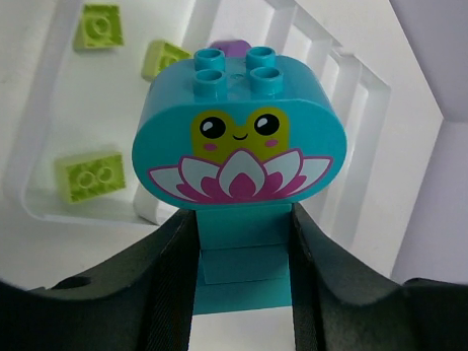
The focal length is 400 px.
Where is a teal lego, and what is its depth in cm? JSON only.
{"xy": [240, 138], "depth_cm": 11.2}
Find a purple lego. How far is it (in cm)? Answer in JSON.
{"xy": [236, 49], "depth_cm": 38.2}
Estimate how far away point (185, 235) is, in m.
0.111
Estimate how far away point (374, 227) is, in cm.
75.3
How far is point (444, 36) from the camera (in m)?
0.689
